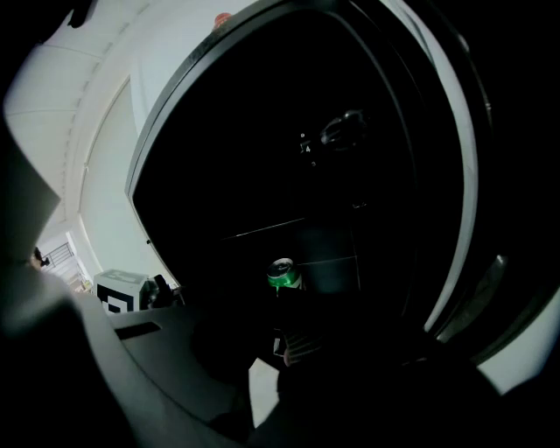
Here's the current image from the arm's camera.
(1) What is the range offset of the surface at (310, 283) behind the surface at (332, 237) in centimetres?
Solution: Approximately 6.0 centimeters.
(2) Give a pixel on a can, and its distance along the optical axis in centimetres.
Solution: (283, 275), 21.8 centimeters
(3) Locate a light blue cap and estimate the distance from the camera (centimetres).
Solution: Can't see any light blue cap.
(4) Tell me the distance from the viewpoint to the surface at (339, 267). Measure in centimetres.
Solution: Approximately 36.8 centimeters.
